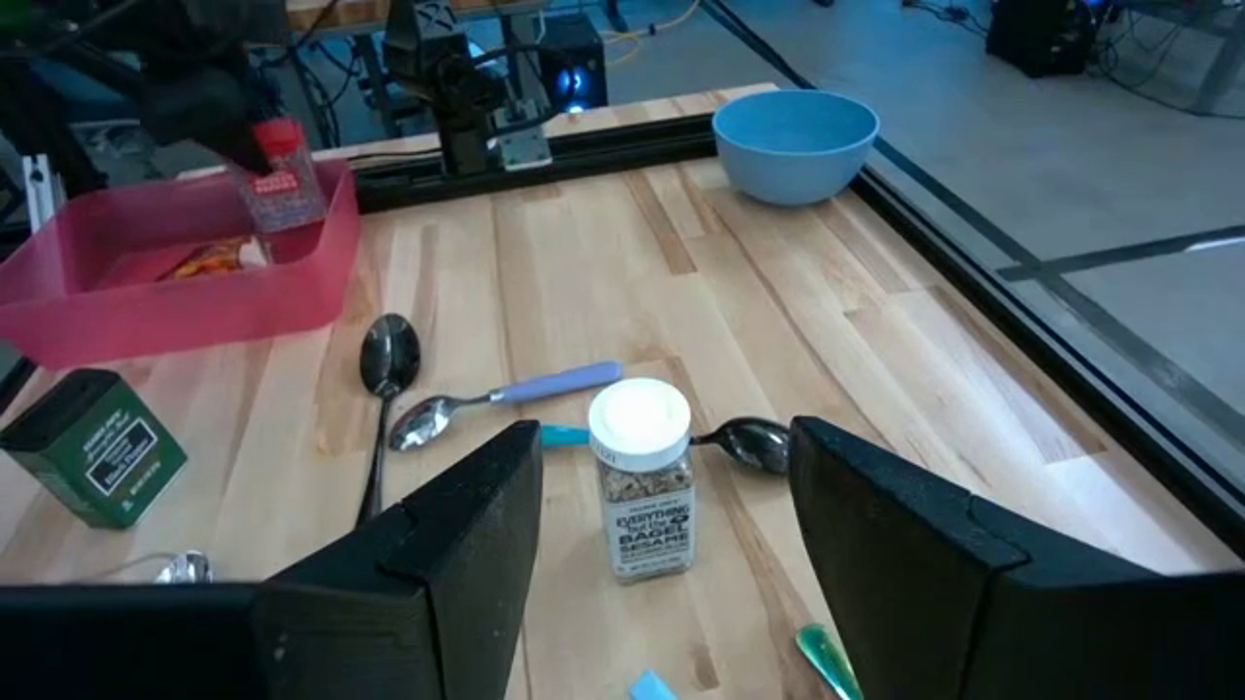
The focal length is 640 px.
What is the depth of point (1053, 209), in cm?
215.0
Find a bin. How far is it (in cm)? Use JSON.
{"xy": [156, 292], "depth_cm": 45.9}
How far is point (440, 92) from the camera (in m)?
0.591
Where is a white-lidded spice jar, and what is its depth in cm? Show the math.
Position in the image: (642, 477)
Opposite edges: (600, 480), (693, 476)
Size in pixels = √((693 - 600)² + (480 - 476)²) = 93 px
Actual size ≈ 4.2 cm
Distance = focal length × actual size / size in pixels = 640 × 4.2 / 93 = 28.9 cm
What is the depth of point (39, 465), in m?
0.338
